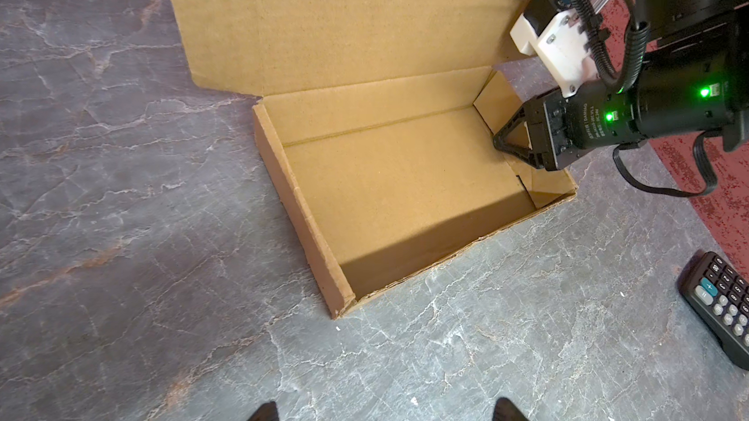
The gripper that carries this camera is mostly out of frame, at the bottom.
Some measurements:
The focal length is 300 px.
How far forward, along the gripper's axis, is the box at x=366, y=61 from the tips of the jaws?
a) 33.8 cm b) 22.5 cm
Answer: b) 22.5 cm
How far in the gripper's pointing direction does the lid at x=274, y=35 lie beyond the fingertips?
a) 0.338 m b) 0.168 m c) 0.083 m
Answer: b) 0.168 m
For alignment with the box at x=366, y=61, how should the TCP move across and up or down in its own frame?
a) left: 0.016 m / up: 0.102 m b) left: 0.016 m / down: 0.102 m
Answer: a) left: 0.016 m / up: 0.102 m
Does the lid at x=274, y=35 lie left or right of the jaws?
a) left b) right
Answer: a) left
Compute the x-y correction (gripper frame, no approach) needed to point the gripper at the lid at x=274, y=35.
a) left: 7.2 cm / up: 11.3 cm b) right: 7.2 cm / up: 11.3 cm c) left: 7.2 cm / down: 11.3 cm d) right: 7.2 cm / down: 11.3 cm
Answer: a) left: 7.2 cm / up: 11.3 cm
